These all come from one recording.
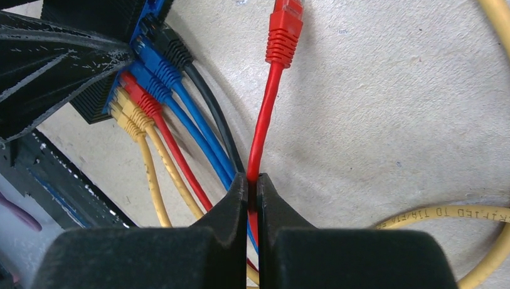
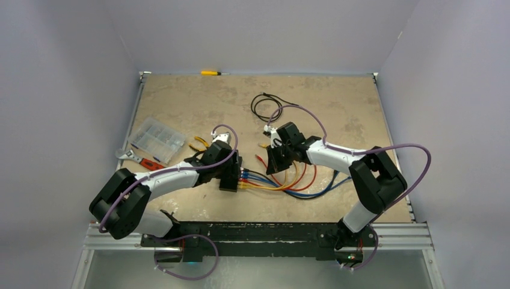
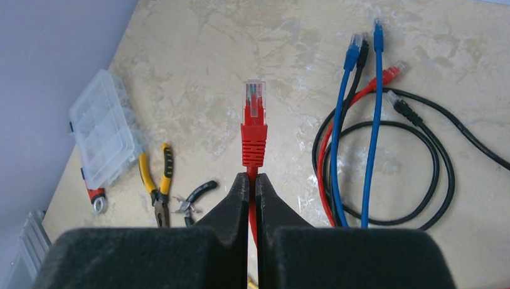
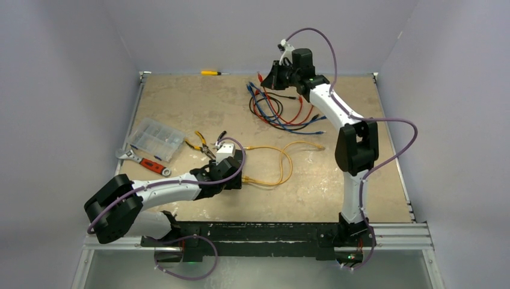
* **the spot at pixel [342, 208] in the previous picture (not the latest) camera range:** 0.287m.
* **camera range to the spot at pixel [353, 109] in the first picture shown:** 0.138m.
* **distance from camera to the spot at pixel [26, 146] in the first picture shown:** 0.316m.
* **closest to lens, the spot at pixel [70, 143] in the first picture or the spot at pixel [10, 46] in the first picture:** The spot at pixel [10, 46] in the first picture.
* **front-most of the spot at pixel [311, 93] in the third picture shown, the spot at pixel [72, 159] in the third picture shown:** The spot at pixel [311, 93] in the third picture shown.
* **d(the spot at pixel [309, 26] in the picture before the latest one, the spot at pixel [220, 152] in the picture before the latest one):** 0.216m.
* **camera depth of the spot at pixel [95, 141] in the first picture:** 0.255m.
